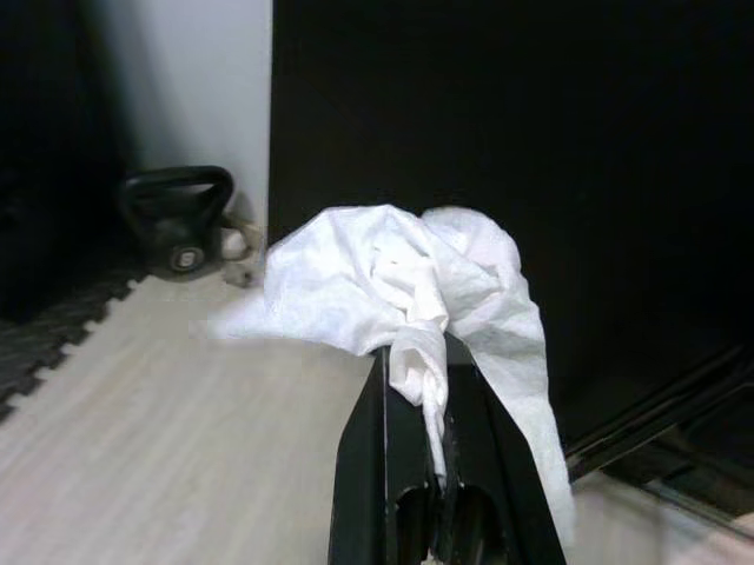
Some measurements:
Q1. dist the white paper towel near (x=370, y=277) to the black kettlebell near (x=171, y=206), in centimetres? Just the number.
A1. 85.2

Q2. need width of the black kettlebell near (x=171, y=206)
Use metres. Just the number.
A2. 0.167

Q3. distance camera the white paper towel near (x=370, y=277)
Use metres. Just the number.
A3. 0.112

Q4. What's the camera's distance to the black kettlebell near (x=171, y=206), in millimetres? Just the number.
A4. 869

